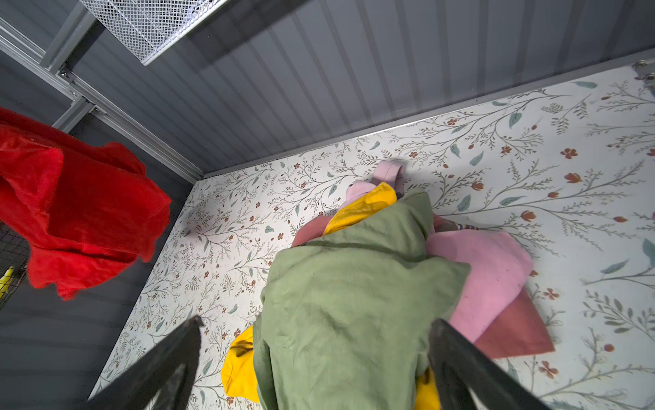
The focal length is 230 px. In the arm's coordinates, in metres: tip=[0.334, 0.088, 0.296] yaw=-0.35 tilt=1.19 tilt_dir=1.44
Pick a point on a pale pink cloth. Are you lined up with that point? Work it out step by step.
Pale pink cloth: pixel (501, 263)
Spot straight below the gripper: (395, 362)
Offset right in the picture: about 0.124 m
Offset up in the picture: about 0.090 m
Picture right, in the arm's axes = (cos(yaw), sin(yaw)) = (cos(-0.35), sin(-0.35)) = (0.939, -0.343)
Picture up, in the arm's axes = (-sin(yaw), cos(yaw)) = (0.343, 0.939)
Move = offset right * picture right + offset up * picture up = 0.124 * (0.939, -0.343) + 0.090 * (0.343, 0.939) = (0.147, 0.042) m
Target = tip + move = (0.334, 0.088) + (0.147, 0.042) = (0.481, 0.130) m
Length of the move = sqrt(0.147^2 + 0.042^2) = 0.153 m
Lined up (within 0.02 m)? 0.153 >= 0.02, so no
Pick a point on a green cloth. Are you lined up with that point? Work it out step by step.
Green cloth: pixel (355, 294)
Spot straight below the gripper: (395, 362)
Offset right in the picture: about -0.027 m
Offset up in the picture: about 0.056 m
Picture right, in the arm's axes = (cos(yaw), sin(yaw)) = (cos(-0.35), sin(-0.35)) = (0.939, -0.343)
Picture up, in the arm's axes = (-sin(yaw), cos(yaw)) = (0.343, 0.939)
Move = offset right * picture right + offset up * picture up = -0.027 * (0.939, -0.343) + 0.056 * (0.343, 0.939) = (-0.006, 0.062) m
Target = tip + move = (0.334, 0.088) + (-0.006, 0.062) = (0.328, 0.150) m
Length of the move = sqrt((-0.006)^2 + 0.062^2) = 0.062 m
Lined up (within 0.02 m)? 0.062 >= 0.02, so no
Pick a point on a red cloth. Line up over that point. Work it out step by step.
Red cloth: pixel (515, 335)
Spot straight below the gripper: (395, 362)
Offset right in the picture: about 0.109 m
Offset up in the picture: about 0.025 m
Picture right, in the arm's axes = (cos(yaw), sin(yaw)) = (cos(-0.35), sin(-0.35)) = (0.939, -0.343)
Picture up, in the arm's axes = (-sin(yaw), cos(yaw)) = (0.343, 0.939)
Move = offset right * picture right + offset up * picture up = 0.109 * (0.939, -0.343) + 0.025 * (0.343, 0.939) = (0.111, -0.014) m
Target = tip + move = (0.334, 0.088) + (0.111, -0.014) = (0.445, 0.074) m
Length of the move = sqrt(0.111^2 + (-0.014)^2) = 0.112 m
Already lined up (within 0.02 m)? 0.112 >= 0.02, so no
